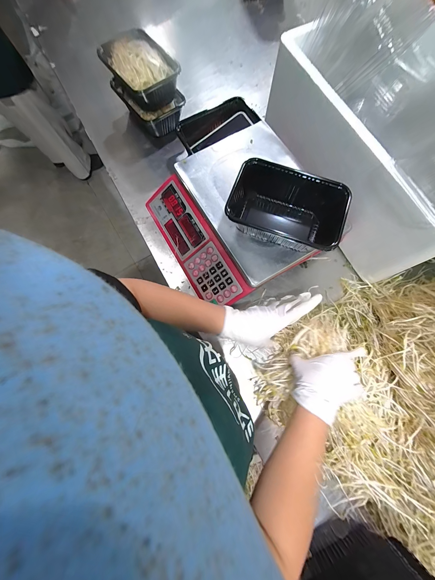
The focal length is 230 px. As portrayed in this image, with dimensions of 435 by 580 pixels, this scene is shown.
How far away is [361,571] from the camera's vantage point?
1.008ft

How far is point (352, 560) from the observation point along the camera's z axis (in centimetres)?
33.1

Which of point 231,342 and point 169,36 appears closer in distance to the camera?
point 231,342

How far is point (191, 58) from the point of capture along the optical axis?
670 mm

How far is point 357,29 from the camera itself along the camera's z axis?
34.5 centimetres

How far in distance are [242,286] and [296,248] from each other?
4.52 inches

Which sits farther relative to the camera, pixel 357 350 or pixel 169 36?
pixel 169 36

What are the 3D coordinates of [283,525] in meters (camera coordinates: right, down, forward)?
(0.075, 0.268, 0.265)

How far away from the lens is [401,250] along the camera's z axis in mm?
382

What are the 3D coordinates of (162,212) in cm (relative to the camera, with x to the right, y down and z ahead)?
(-12.0, -17.0, 50.8)

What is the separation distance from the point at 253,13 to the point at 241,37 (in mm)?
127

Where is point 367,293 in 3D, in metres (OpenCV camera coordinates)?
(0.322, 0.007, 0.500)

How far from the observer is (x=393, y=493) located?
39.2 cm

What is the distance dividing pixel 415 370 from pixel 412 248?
20.7 centimetres

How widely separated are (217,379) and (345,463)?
31.0cm

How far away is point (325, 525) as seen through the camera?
40.0 cm

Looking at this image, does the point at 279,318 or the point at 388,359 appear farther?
the point at 388,359

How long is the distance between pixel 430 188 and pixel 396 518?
1.864 feet

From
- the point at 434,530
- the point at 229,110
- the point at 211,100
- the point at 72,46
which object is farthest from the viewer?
the point at 72,46

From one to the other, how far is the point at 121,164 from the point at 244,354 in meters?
0.555

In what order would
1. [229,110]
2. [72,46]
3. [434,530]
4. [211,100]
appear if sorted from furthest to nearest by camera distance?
[72,46], [211,100], [229,110], [434,530]

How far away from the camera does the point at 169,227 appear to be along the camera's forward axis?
0.500m

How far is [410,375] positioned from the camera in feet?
1.318
